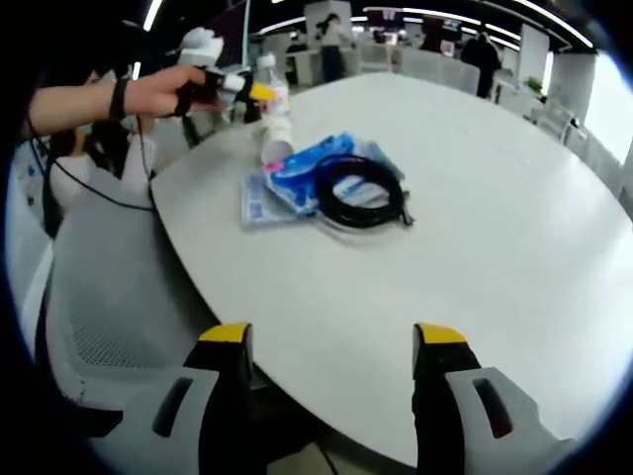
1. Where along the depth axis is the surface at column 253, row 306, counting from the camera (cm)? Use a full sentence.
From where the picture was taken, the surface at column 253, row 306 is about 18.4 cm away.
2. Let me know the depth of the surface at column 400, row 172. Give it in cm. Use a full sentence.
The camera sees the surface at column 400, row 172 at a depth of 24.3 cm.
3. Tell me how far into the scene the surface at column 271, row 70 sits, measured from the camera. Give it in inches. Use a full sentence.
The camera sees the surface at column 271, row 70 at a depth of 11.0 in.
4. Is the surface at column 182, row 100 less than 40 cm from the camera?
Yes.
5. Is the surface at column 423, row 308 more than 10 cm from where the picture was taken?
Yes.
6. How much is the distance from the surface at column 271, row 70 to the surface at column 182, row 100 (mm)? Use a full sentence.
The segment joining the surface at column 271, row 70 and the surface at column 182, row 100 has a length of 161 mm.
